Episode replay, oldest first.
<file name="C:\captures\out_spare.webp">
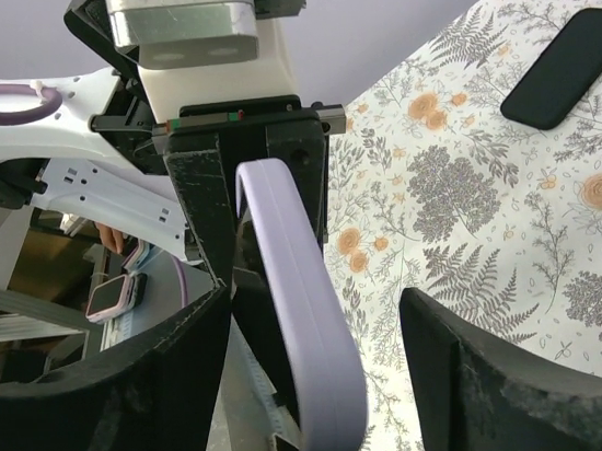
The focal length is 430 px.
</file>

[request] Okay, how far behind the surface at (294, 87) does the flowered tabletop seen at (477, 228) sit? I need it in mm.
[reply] 292 mm.
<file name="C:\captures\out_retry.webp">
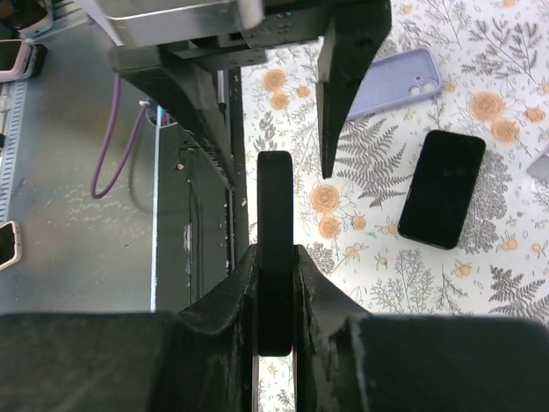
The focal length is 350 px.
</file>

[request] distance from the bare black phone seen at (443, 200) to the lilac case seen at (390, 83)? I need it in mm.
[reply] 185 mm.
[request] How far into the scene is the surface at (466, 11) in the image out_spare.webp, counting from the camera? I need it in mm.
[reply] 641 mm.
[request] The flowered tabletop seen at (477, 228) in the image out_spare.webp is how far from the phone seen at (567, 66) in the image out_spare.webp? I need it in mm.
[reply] 207 mm.
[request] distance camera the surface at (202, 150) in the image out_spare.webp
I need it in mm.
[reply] 162 mm.
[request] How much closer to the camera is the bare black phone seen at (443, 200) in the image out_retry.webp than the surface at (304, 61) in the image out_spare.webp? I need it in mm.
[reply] 313 mm.
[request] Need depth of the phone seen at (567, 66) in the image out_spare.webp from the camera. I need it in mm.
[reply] 469 mm.
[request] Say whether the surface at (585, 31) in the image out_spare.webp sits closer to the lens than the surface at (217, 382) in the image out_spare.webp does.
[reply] No.
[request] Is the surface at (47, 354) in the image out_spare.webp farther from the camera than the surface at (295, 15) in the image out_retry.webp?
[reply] Yes.
